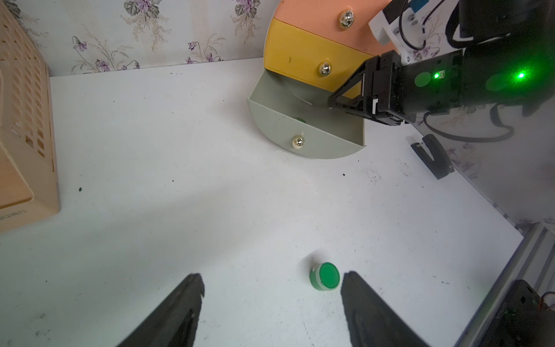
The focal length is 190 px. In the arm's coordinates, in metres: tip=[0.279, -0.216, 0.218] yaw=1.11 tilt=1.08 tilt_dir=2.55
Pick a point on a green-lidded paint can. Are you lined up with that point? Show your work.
Green-lidded paint can: pixel (324, 273)
Going straight down, the gripper lands at: (238, 300)
Error right in the picture ≈ 0.114 m
Error up in the picture ≈ 0.029 m
Picture right, in the arm's axes = (cos(yaw), sin(yaw)) = (cos(1.11), sin(1.11)) = (0.445, 0.896)
Picture up, in the arm's axes = (-sin(yaw), cos(yaw)) = (-0.896, 0.445)
Move = error right × picture right + error up × picture up = 0.114 × (0.445, 0.896) + 0.029 × (-0.896, 0.445) = (0.025, 0.115) m
New position = tip + move = (0.279, -0.216) + (0.025, 0.115) = (0.304, -0.101) m
Length of the move = √(0.025² + 0.115²) = 0.118 m
Lined up (within 0.02 m)? 0.118 ≥ 0.02, so no
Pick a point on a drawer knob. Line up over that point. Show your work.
Drawer knob: pixel (347, 16)
Going straight down, the gripper lands at: (238, 300)
Error right in the picture ≈ 0.110 m
Error up in the picture ≈ 0.323 m
Picture right, in the arm's axes = (cos(yaw), sin(yaw)) = (cos(1.11), sin(1.11)) = (0.445, 0.896)
Picture up, in the arm's axes = (-sin(yaw), cos(yaw)) = (-0.896, 0.445)
Move = error right × picture right + error up × picture up = 0.110 × (0.445, 0.896) + 0.323 × (-0.896, 0.445) = (-0.240, 0.242) m
New position = tip + move = (0.279, -0.216) + (-0.240, 0.242) = (0.039, 0.026) m
Length of the move = √((-0.240)² + 0.242²) = 0.341 m
Lined up already (within 0.02 m)? 0.341 ≥ 0.02, so no
